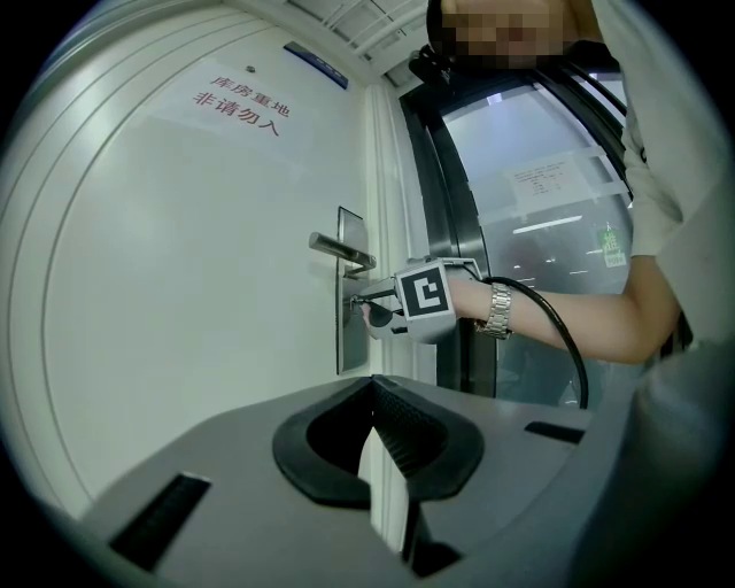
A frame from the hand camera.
the surface at (399, 339)–the surface at (298, 361) distance = 21.7 cm
shallower of the surface at (310, 169) and the surface at (409, 269) = the surface at (409, 269)
camera distance difference the surface at (476, 260) vs the surface at (368, 183) = 17.1 cm
estimated depth of the surface at (298, 361) = 24.2 cm
the surface at (209, 262) compared to the surface at (399, 339), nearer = the surface at (209, 262)
straight-line distance the surface at (368, 183) to the surface at (209, 262) = 40.9 cm
